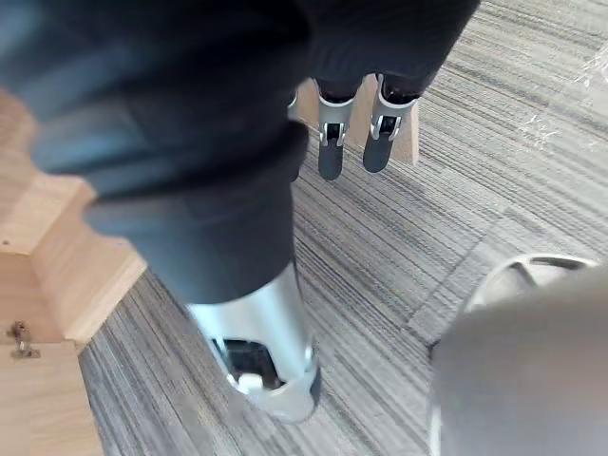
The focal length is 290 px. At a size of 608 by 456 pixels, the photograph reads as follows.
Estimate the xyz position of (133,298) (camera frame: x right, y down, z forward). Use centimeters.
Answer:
(-45.3, 16.8, 81.3)

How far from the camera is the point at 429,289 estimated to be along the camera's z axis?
532 mm

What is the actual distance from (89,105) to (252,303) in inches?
1.77

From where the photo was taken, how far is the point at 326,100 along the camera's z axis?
0.125 meters

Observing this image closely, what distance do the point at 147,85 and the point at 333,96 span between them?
9.7 cm

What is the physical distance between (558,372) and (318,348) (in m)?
0.509

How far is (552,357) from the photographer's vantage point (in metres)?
0.112

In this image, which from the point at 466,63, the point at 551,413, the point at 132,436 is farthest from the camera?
the point at 132,436

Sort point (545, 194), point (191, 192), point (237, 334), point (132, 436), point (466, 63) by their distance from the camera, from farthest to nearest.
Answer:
point (132, 436) > point (466, 63) > point (545, 194) > point (237, 334) > point (191, 192)

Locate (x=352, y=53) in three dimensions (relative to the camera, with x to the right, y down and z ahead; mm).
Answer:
(11, -36, 56)

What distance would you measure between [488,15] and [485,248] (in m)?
0.509

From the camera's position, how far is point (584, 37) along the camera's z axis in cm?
52.4

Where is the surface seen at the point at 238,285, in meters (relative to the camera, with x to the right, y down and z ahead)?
(-0.012, 0.010, 0.061)

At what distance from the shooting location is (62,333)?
77.6 cm

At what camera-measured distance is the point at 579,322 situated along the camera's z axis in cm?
10.8

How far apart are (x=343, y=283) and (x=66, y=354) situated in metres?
0.737

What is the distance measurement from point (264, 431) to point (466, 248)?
53.6cm

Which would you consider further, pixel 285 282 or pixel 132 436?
pixel 132 436

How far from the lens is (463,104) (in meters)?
0.587

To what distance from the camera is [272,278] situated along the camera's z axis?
63mm

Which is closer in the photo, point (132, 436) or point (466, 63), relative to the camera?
point (466, 63)

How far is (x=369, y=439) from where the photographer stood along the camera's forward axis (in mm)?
514
